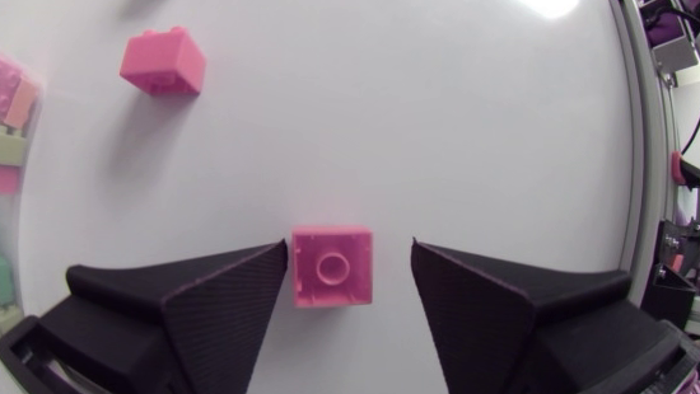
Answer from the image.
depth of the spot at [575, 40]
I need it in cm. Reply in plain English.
That's 16.0 centimeters.
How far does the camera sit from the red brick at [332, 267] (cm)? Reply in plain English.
Looks like 11.2 centimeters.
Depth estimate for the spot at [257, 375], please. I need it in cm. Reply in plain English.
I'd say 13.0 centimeters.
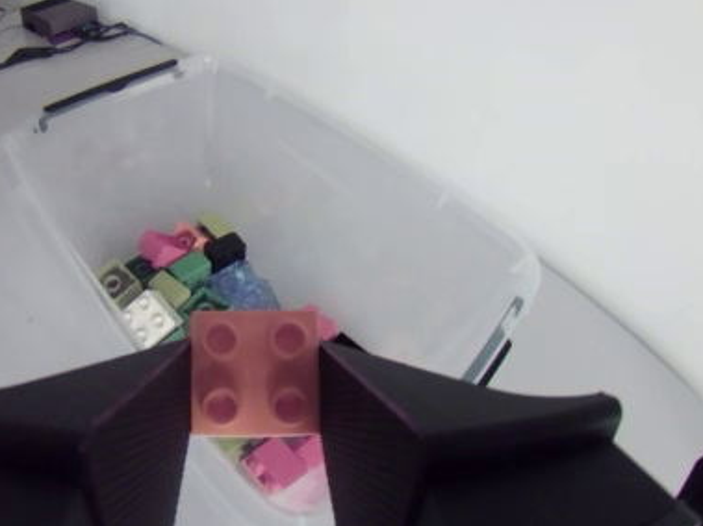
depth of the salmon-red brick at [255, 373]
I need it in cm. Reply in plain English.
That's 9.7 centimeters.
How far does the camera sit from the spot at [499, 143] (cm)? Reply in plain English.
Looks like 45.5 centimeters.
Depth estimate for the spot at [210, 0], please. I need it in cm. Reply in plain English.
I'd say 55.8 centimeters.
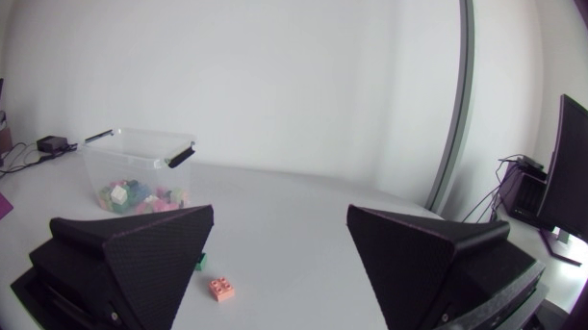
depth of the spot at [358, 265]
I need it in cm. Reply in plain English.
That's 40.3 centimeters.
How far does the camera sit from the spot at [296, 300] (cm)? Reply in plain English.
Looks like 31.2 centimeters.
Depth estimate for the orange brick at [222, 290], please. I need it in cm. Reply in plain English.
I'd say 28.9 centimeters.
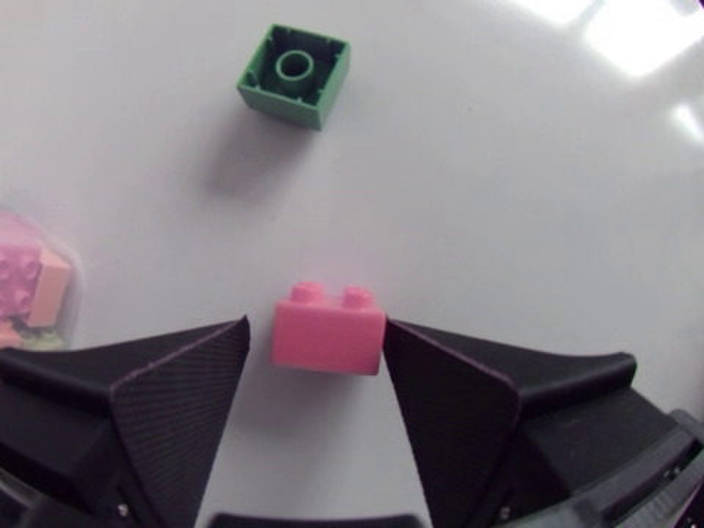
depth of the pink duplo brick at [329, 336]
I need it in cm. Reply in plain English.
That's 9.3 centimeters.
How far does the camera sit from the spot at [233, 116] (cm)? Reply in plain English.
Looks like 12.1 centimeters.
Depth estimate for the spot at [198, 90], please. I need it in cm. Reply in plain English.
I'd say 11.9 centimeters.
